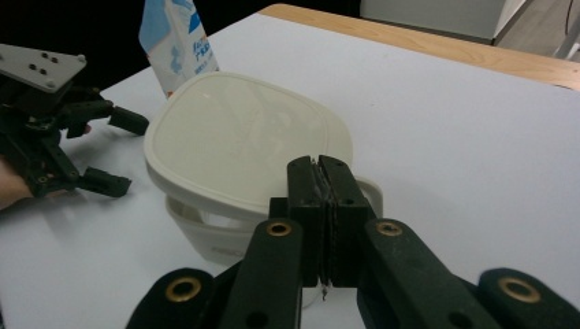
What's the distance from my viewpoint to pixel x=417, y=39, in m? Answer in a sentence.
The estimated depth of pixel x=417, y=39 from the camera is 0.465 m.
How far is pixel x=274, y=28 located from pixel x=524, y=45, in m? Answer in a sentence.
Taking depth into account, pixel x=274, y=28 and pixel x=524, y=45 are 1.615 m apart.
What is the distance between the camera and pixel x=524, y=45, in m? Answer in a sentence.
From the viewpoint of this photo, pixel x=524, y=45 is 1.505 m away.
distance camera pixel x=274, y=28
Use m. Answer in a sentence.
The camera sees pixel x=274, y=28 at a depth of 0.518 m.
Can you tell how far pixel x=51, y=71 is from the camera, in m? Answer in a sentence.
Seen from the camera, pixel x=51, y=71 lies at a depth of 0.243 m.
Distance of pixel x=51, y=71 relative to pixel x=64, y=88, in m? Answer in a sentence.
The Euclidean distance from pixel x=64, y=88 to pixel x=51, y=71 measures 0.016 m.
what's the real distance pixel x=308, y=296 to pixel x=417, y=39
Use m. Answer in a sentence.
Pixel x=417, y=39 lies at a distance from pixel x=308, y=296 of about 0.431 m.
Who's farther from the camera here, pixel x=64, y=88 or pixel x=308, y=296? Answer in a sentence.
Between pixel x=64, y=88 and pixel x=308, y=296, the one lying at greater depth is pixel x=64, y=88.
